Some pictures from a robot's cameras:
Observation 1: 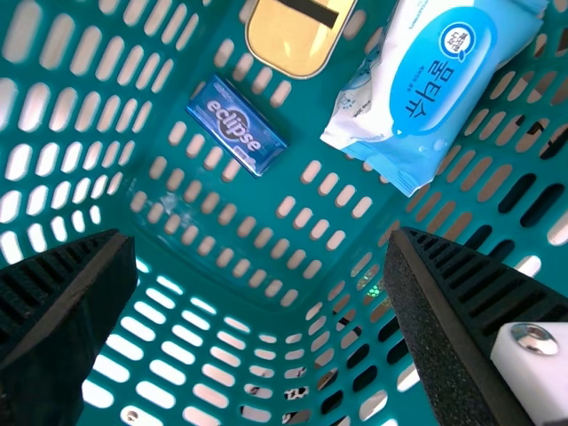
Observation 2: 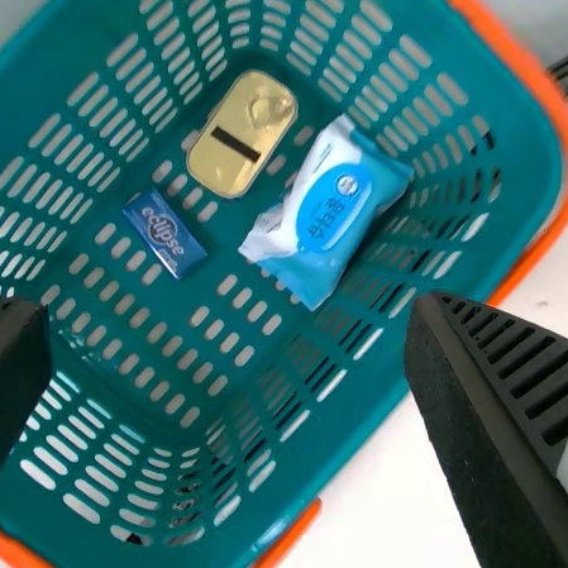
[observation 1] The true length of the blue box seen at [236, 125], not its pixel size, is 75 mm.
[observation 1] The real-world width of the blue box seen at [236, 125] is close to 38 mm.
